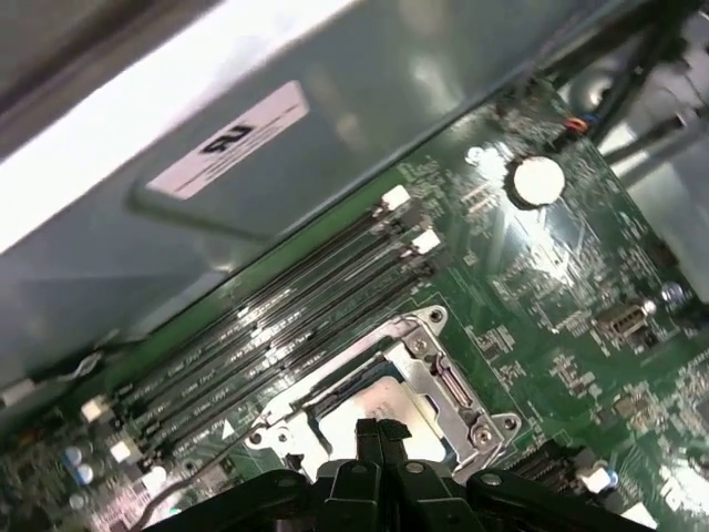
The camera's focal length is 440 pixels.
I'd like the distance from the camera to the spot at (x=550, y=394). Give it in centimetres. Number only.
18.7

Along the viewing direction, how far away is the spot at (x=382, y=52) (centimetres)? Number only.
8.4

Depth ordering question: the spot at (x=229, y=255) in front of the spot at (x=645, y=466) relative to the camera? Reply YES or NO.
YES

